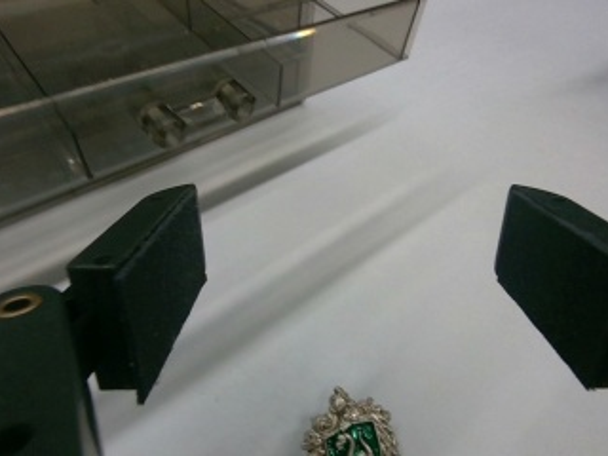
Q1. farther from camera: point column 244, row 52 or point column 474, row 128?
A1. point column 474, row 128

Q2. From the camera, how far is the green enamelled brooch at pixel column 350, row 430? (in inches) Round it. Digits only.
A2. 6

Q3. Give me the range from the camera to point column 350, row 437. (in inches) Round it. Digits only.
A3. 6

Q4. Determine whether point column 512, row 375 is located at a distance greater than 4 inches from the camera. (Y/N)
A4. Y.

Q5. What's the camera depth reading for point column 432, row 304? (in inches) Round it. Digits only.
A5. 7

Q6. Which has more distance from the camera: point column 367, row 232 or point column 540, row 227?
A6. point column 367, row 232

